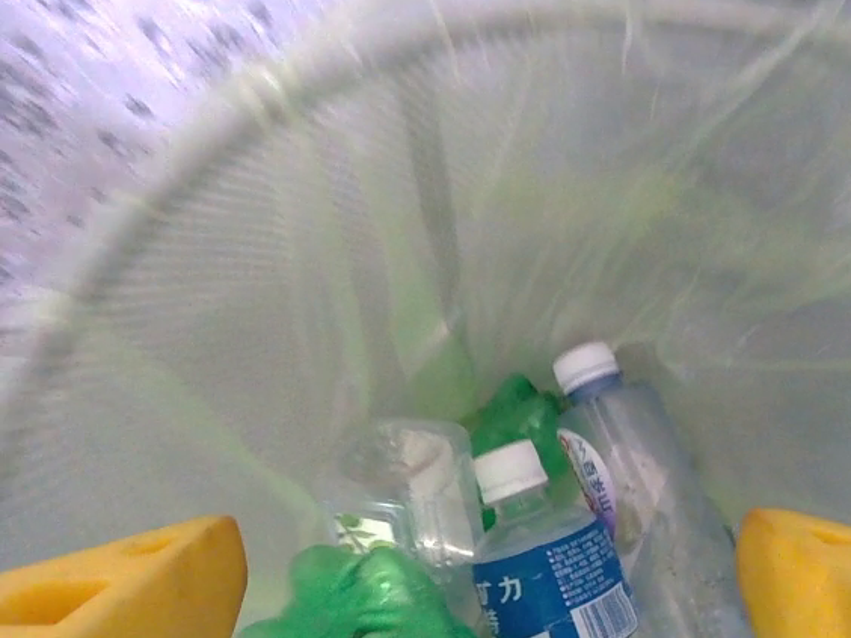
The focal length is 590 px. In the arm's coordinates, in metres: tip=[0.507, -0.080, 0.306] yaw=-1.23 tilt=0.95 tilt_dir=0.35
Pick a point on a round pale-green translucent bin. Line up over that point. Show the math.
Round pale-green translucent bin: at (302, 79)
Going straight down, the gripper lands at: (498, 606)
Offset right in the picture ≈ -0.043 m
Offset up in the picture ≈ 0.106 m
Picture right, in the arm's axes = (cos(yaw), sin(yaw)) = (cos(-1.23), sin(-1.23)) = (0.334, -0.942)
Picture up, in the arm's axes = (-sin(yaw), cos(yaw)) = (0.942, 0.334)
Move = offset right × picture right + offset up × picture up = -0.043 × (0.334, -0.942) + 0.106 × (0.942, 0.334) = (0.085, 0.076) m
Goal = tip + move = (0.507, -0.080) + (0.085, 0.076) = (0.592, -0.004) m
Distance to move = √(0.085² + 0.076²) = 0.114 m
Lined up already (within 0.02 m)? 0.114 ≥ 0.02, so no
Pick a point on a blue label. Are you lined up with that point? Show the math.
Blue label: at (546, 579)
Going straight down, the gripper lands at: (498, 606)
Offset right in the picture ≈ 0.020 m
Offset up in the picture ≈ 0.008 m
Picture right, in the arm's axes = (cos(yaw), sin(yaw)) = (cos(-1.23), sin(-1.23)) = (0.334, -0.942)
Picture up, in the arm's axes = (-sin(yaw), cos(yaw)) = (0.942, 0.334)
Move = offset right × picture right + offset up × picture up = 0.020 × (0.334, -0.942) + 0.008 × (0.942, 0.334) = (0.014, -0.016) m
Goal = tip + move = (0.507, -0.080) + (0.014, -0.016) = (0.521, -0.096) m
Distance to move = √(0.014² + (-0.016)²) = 0.021 m
Lined up (within 0.02 m)? 0.021 ≥ 0.02, so no
